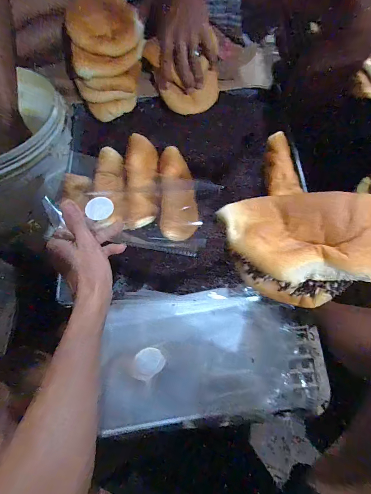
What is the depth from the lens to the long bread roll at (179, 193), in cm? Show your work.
Opposite edges: (176, 147), (177, 241)
Real span across the line of sight ~ 15.7 cm
Span in pixels = sqrt((177 - 176)**2 + (241 - 147)**2) = 94 px
Focal length ~ 290 px
Distance = focal length * real span / span in pixels = 290 * 15.7 / 94 = 48.4 cm
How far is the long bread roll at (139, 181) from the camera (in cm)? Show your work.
Opposite edges: (142, 135), (140, 228)
Real span across the line of sight ~ 15.6 cm
Span in pixels = sqrt((142 - 140)**2 + (228 - 135)**2) = 93 px
Distance = focal length * real span / span in pixels = 290 * 15.6 / 93 = 48.6 cm
